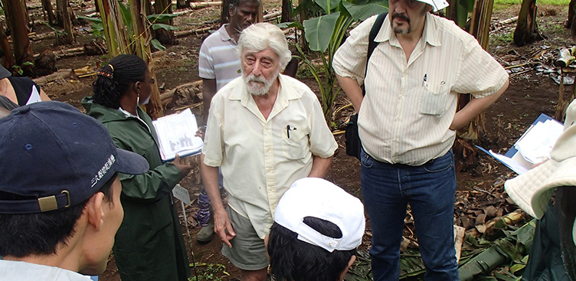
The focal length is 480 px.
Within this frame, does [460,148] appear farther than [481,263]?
Yes

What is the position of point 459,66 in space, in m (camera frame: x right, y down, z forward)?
(0.94, -0.41, 2.57)

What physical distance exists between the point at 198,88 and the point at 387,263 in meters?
4.80

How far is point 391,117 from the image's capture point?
2.62 m

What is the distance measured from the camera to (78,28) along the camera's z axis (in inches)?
508

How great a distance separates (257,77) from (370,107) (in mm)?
667

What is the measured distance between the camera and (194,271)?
3.68 metres

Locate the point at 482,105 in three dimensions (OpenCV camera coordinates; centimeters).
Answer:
(110, -20, 265)

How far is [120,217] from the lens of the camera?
4.87 ft

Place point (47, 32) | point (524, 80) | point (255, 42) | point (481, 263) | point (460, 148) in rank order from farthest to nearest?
point (47, 32)
point (524, 80)
point (460, 148)
point (481, 263)
point (255, 42)

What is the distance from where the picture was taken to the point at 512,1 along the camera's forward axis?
12.5m

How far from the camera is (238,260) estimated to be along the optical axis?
2.75m

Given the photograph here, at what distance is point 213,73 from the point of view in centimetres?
380

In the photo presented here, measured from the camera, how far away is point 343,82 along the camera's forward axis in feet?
9.74

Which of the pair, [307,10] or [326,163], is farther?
[307,10]

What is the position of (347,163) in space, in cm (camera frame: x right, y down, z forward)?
(66, 25, 528)

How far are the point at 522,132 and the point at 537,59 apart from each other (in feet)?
9.79

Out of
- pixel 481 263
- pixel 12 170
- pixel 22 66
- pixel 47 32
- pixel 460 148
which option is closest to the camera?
pixel 12 170

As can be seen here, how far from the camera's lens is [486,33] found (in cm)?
414

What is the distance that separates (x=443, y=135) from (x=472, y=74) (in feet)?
1.21

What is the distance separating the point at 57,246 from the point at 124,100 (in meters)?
1.60

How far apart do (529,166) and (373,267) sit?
1139 millimetres

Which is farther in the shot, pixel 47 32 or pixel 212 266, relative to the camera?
pixel 47 32
